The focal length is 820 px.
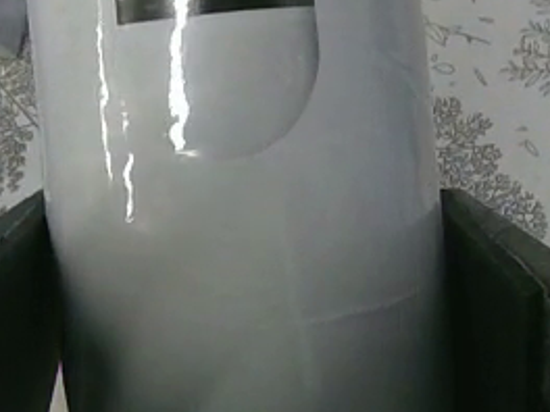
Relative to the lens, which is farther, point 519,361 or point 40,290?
point 40,290

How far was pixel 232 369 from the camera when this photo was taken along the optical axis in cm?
10.6

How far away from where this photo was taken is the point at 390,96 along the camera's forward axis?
11.0 centimetres

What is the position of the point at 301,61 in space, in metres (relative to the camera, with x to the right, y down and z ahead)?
(0.003, -0.018, 0.102)

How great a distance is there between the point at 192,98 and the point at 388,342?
4.1 centimetres

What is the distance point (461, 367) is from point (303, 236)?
1.64 inches

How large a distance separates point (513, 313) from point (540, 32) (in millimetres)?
258

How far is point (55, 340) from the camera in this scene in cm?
13.2

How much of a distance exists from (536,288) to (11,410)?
0.070 m

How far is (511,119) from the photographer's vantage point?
0.324 meters

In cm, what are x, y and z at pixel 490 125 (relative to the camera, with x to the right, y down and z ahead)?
(8.6, -3.2, 32.6)

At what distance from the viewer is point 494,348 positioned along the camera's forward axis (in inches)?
4.34

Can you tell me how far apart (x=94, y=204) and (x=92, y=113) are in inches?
0.48

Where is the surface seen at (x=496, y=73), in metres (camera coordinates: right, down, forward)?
(0.091, -0.054, 0.332)

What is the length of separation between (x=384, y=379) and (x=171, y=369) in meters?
0.028

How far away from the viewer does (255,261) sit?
4.09 inches

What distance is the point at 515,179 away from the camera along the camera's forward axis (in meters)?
0.317

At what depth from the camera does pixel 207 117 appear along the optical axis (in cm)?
10.1

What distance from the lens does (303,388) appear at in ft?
0.351
